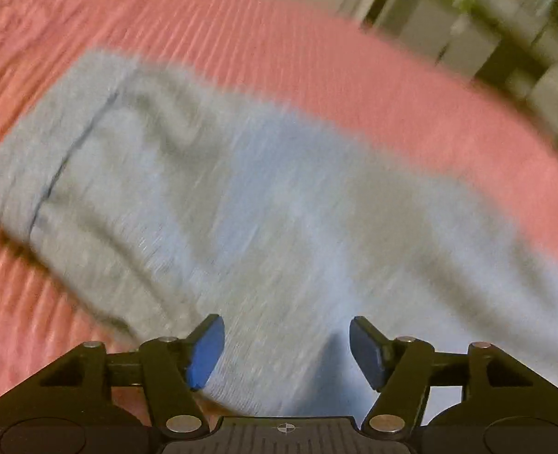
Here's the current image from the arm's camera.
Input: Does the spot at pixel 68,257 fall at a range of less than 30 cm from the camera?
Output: Yes.
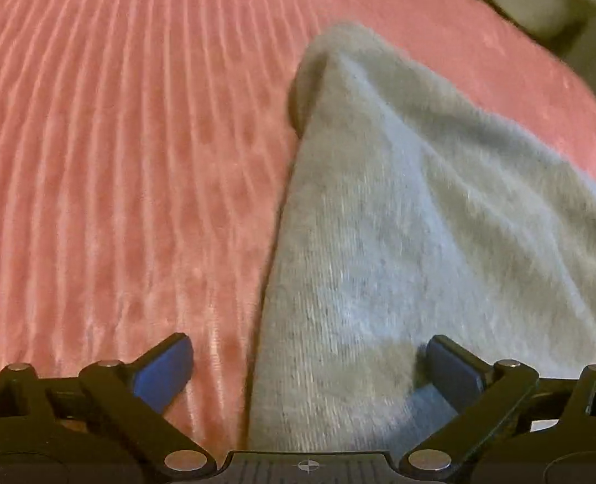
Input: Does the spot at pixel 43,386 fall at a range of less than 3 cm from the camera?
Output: No.
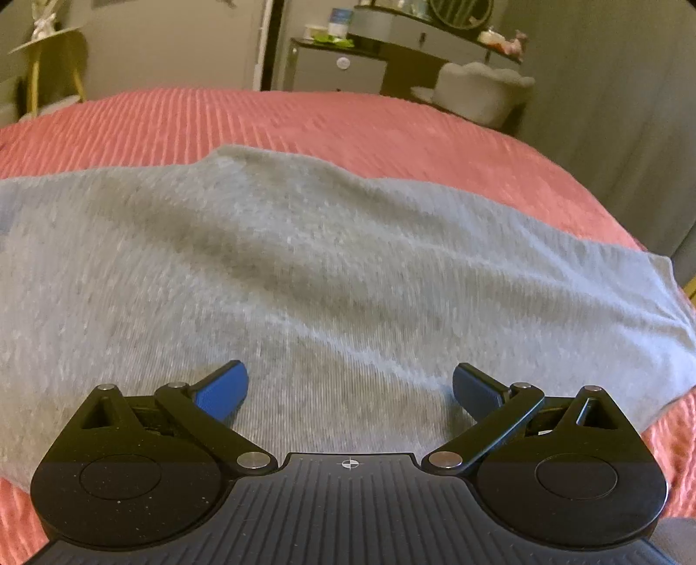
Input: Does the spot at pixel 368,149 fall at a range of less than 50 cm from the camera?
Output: Yes.
